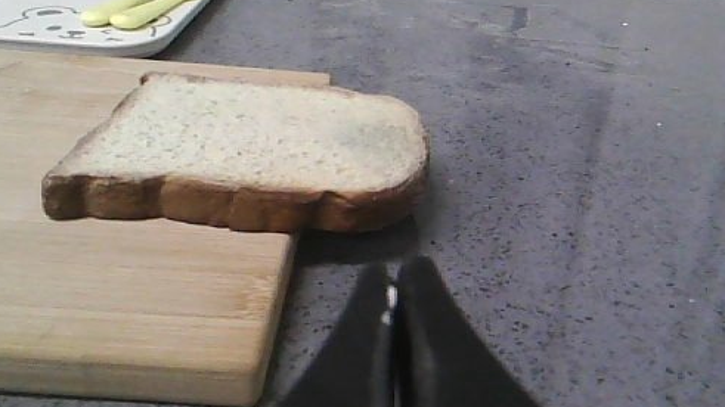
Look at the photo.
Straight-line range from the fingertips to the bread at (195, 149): 19 cm.
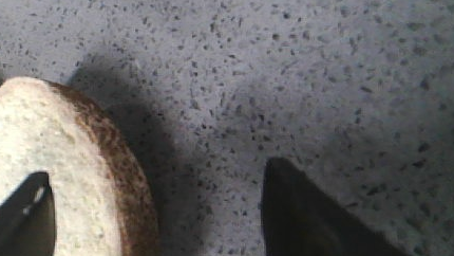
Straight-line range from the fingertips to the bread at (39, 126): 8 cm.
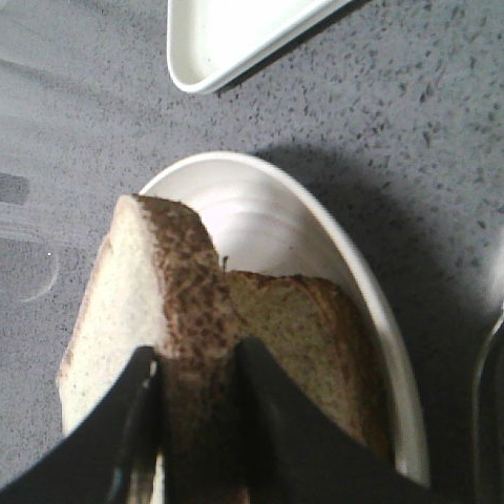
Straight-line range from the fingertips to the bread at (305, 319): 4 cm.
